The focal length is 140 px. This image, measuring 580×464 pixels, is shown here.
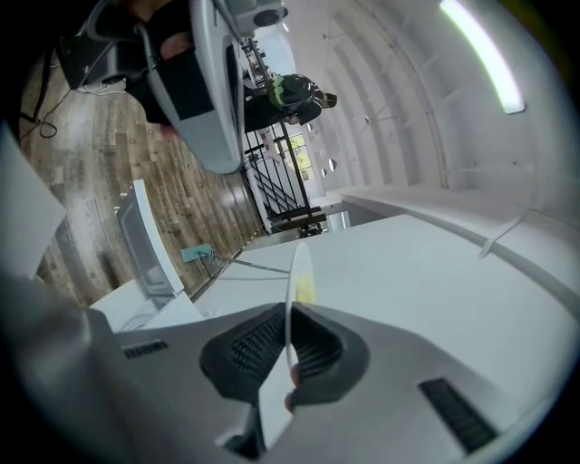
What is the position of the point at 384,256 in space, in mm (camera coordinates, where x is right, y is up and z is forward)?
(591, -144, 763)

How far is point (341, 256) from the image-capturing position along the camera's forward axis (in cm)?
94.8

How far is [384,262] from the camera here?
2.332 feet

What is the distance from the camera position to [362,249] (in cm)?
92.9

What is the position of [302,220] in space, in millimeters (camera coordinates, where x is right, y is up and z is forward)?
(212, 244, 2629)

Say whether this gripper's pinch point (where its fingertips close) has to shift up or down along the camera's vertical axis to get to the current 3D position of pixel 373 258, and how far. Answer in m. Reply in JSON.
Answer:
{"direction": "down", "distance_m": 0.108}

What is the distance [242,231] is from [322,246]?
1.259 m

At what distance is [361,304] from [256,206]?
2.432 meters

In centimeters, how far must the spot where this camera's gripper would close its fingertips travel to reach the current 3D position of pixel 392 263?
82.5

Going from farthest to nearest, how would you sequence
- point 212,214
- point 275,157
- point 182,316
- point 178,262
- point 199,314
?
point 275,157 → point 212,214 → point 178,262 → point 199,314 → point 182,316

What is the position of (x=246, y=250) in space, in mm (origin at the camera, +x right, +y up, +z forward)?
(-655, -251, 1920)

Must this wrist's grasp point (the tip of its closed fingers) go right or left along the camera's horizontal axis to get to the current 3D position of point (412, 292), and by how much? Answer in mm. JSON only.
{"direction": "right", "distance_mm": 530}

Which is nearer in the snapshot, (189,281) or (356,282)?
(356,282)

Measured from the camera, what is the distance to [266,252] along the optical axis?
4.683ft

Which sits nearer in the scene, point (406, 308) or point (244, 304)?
point (406, 308)

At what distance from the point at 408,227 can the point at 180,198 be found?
2034 millimetres

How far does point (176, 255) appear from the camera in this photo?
88.5 centimetres

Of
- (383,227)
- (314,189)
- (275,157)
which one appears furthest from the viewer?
(314,189)

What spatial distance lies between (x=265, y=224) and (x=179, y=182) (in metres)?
1.779

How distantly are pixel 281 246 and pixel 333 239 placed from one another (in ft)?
1.799

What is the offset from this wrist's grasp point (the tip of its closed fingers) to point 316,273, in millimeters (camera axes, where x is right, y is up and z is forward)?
(169, -202, 739)

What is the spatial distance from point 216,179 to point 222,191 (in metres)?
0.174

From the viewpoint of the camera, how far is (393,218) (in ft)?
4.140

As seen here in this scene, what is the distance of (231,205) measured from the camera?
181.4 centimetres

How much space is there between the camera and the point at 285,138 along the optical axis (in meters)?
2.143

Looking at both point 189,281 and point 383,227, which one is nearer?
point 189,281

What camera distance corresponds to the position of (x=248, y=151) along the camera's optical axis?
2.308m
